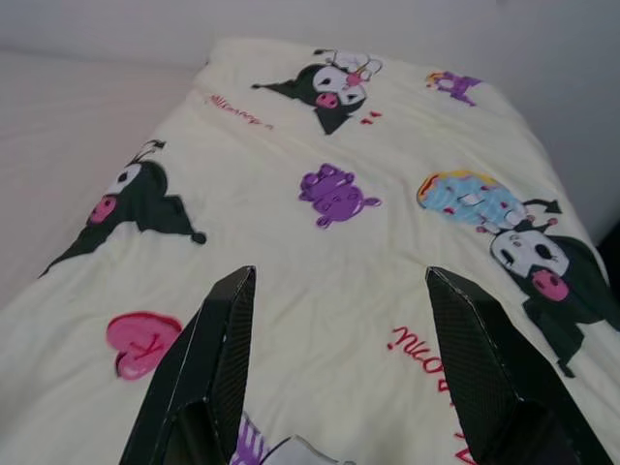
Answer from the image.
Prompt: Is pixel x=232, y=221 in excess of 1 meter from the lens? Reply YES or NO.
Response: NO

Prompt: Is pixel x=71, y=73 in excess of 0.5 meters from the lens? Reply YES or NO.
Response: YES

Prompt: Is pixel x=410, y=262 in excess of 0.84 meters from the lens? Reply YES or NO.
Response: NO

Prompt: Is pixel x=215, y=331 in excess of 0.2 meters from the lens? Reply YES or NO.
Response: NO

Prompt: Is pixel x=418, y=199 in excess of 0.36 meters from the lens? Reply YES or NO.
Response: YES

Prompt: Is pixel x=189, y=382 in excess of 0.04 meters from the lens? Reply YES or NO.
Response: YES

